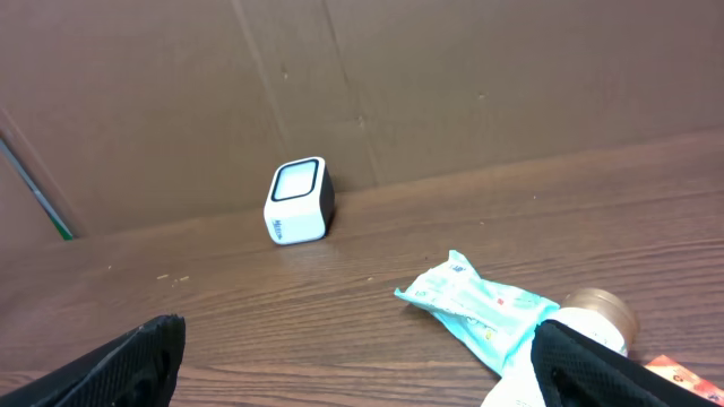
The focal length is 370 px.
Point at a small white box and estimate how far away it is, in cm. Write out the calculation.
Position in the image: (300, 199)
Opposite edges: (265, 208), (333, 194)
Apparent size = sqrt((333 - 265)**2 + (208 - 194)**2) = 69 px
Actual size ~ 10.8 cm
Depth = focal length * actual size / apparent size = 370 * 10.8 / 69 = 57.9 cm
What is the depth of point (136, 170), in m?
0.79
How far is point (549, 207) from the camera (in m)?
0.45
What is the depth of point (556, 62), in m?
0.51
